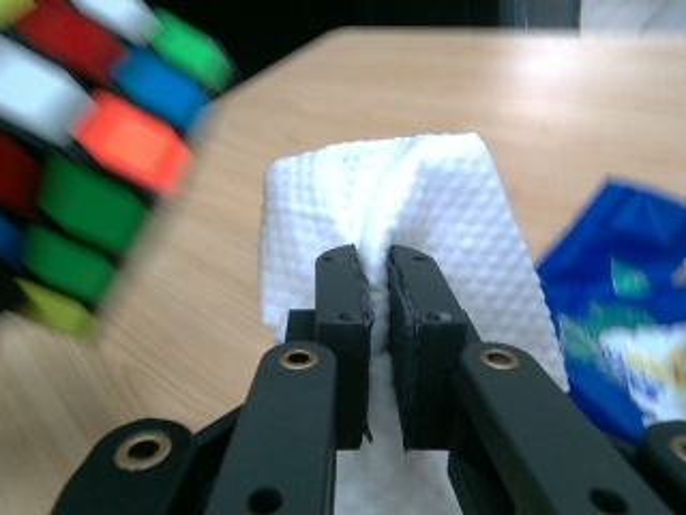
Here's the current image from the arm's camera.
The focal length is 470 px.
estimated depth of pixel (648,258) ... 20 centimeters
lens-to-pixel (16,342) distance ... 30 centimeters
depth reading for pixel (65,468) ... 22 centimeters
viewer distance to pixel (114,265) ... 10 centimeters
depth to pixel (479,232) ... 12 centimeters
